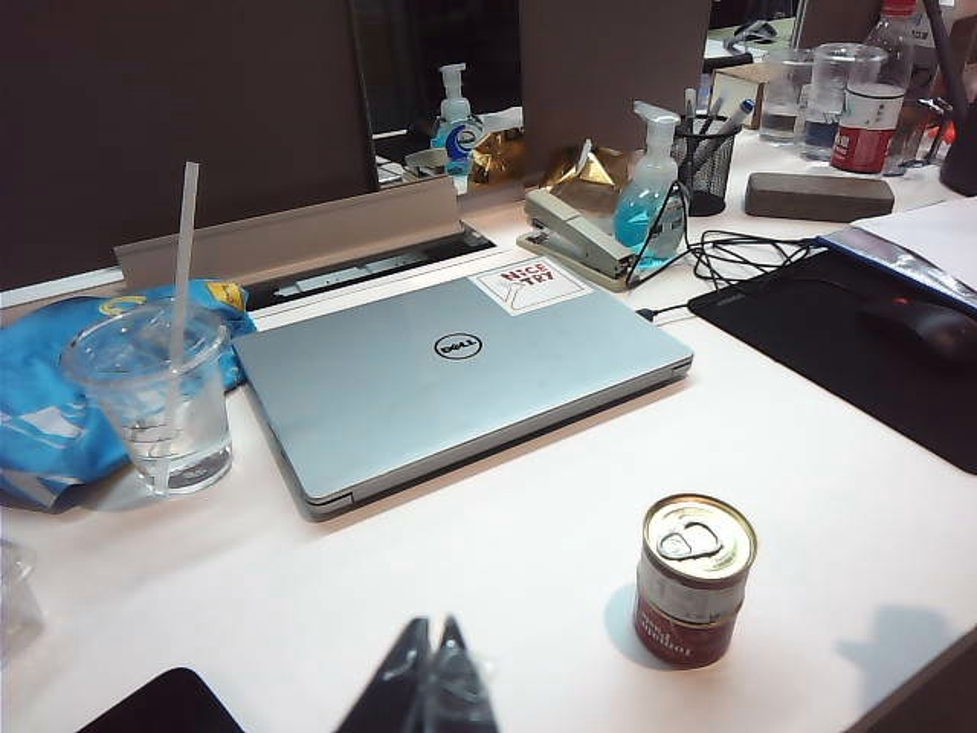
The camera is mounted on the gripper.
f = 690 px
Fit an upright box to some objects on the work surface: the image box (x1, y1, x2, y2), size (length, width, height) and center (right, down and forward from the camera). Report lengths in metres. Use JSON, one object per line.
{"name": "small tin can", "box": [634, 493, 757, 667], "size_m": [0.050, 0.050, 0.071], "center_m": [0.102, 0.113, 0.354]}

